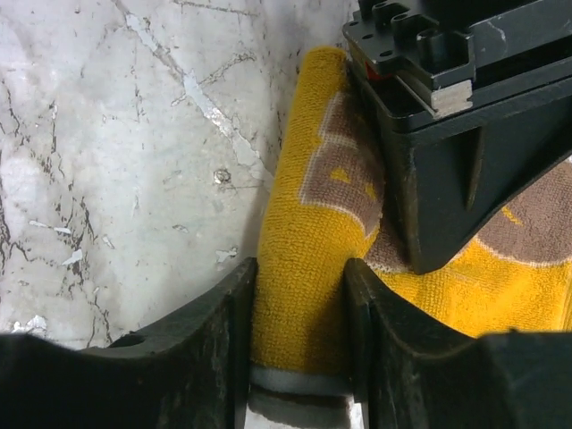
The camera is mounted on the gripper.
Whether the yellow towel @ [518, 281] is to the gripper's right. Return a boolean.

True

